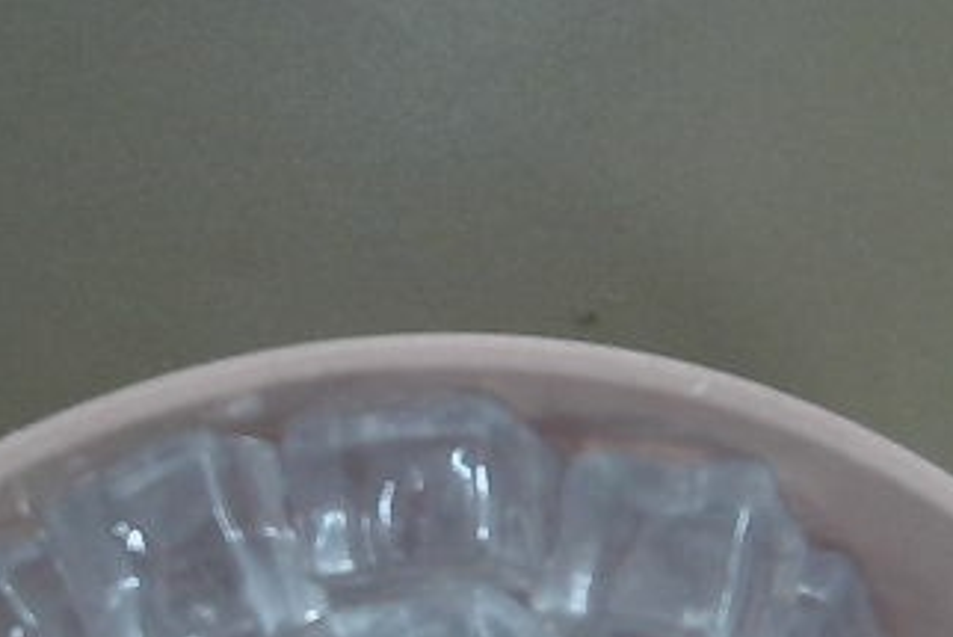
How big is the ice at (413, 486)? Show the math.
Real size ≈ 3.3 cm
Opposite edges: (290, 482), (556, 492)
Size in the image = sqrt((556 - 290)^2 + (492 - 482)^2) = 266 px
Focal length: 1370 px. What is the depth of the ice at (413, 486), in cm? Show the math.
Depth = focal length * real size / size in the image = 1370 * 3.3 / 266 = 17.0 cm
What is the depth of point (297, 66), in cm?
23.5
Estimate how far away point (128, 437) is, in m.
0.17
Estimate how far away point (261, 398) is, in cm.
17.1
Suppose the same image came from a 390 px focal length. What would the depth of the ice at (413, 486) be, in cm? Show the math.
Depth = focal length * real size / size in the image = 390 * 3.3 / 266 = 4.8 cm
